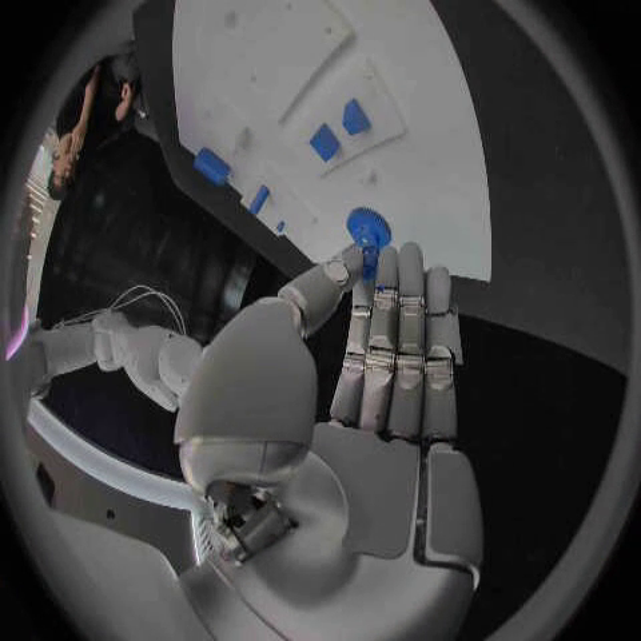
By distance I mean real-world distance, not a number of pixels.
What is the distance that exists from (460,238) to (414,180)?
0.222 ft

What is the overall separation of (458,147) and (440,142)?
0.046 ft

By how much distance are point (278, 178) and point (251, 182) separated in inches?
2.76

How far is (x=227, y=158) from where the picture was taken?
22.2cm

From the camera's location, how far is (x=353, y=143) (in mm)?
125

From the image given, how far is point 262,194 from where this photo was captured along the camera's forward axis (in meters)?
0.233

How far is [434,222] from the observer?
15.4 centimetres

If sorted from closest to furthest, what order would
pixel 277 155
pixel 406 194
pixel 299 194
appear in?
pixel 406 194 → pixel 277 155 → pixel 299 194

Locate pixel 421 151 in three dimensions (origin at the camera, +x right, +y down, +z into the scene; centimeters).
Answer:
(7.5, -10.5, 10.6)

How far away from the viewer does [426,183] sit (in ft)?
0.413

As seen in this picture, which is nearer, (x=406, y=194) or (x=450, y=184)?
(x=450, y=184)

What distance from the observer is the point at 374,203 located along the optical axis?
0.598 feet

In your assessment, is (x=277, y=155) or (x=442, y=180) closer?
(x=442, y=180)

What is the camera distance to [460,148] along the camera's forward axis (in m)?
0.085

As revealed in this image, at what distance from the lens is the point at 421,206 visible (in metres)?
0.149

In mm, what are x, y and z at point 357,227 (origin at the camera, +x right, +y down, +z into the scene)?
(41, -94, 215)

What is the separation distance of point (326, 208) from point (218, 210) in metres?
0.456

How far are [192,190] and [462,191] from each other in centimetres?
67.2

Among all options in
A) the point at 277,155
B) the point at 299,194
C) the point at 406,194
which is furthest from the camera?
the point at 299,194

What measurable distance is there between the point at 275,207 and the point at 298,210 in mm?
49

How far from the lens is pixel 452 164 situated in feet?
0.323

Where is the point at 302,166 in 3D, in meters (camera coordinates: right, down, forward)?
(-0.025, -0.143, 0.181)

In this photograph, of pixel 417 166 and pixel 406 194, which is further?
pixel 406 194
